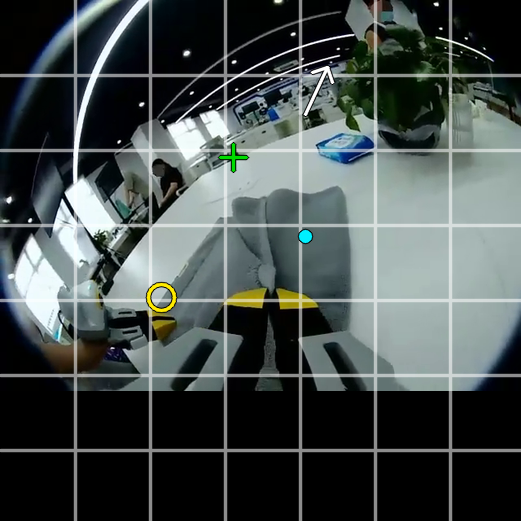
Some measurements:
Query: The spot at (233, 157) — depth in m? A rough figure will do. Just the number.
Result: 2.7
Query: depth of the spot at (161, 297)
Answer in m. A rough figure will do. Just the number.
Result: 0.3
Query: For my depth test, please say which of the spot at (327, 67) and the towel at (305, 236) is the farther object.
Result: spot at (327, 67)
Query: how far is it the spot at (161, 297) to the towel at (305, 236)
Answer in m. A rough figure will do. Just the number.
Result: 0.3
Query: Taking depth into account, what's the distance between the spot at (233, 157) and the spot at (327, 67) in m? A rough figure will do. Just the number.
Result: 5.1
